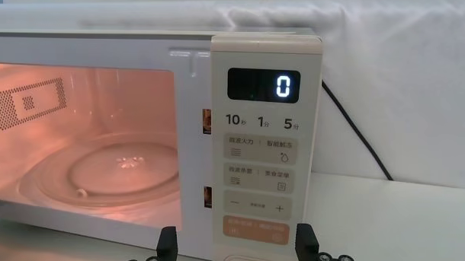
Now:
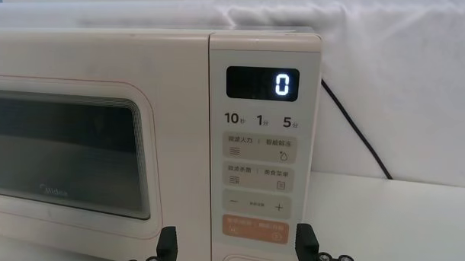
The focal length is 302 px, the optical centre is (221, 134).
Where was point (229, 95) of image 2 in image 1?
[230, 97]
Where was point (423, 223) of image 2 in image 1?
[423, 224]
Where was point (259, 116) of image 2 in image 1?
[260, 118]
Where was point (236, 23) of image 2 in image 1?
[236, 24]
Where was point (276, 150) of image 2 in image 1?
[277, 151]
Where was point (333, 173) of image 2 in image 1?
[333, 174]
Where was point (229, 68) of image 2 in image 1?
[230, 69]
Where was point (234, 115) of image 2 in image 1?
[235, 116]
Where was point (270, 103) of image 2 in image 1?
[271, 105]
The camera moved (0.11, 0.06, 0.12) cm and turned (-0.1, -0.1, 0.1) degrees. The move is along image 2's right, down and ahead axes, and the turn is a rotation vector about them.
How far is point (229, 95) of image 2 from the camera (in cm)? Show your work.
In image 1: (230, 97)
Lens distortion: small
Corrected for the turn = (230, 97) rotated by (0.1, 0.1, -0.1) degrees = (230, 96)
Shift in x = 230 - 229 = 1 px, too small to triangulate
Depth by eye: about 22.8 cm
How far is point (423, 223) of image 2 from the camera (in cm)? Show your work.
In image 1: (423, 224)
Lens distortion: small
Corrected for the turn = (423, 224) rotated by (0.1, 0.1, -0.1) degrees = (424, 223)
Shift in x = 424 - 423 = 1 px, too small to triangulate
Depth by eye: about 41.7 cm
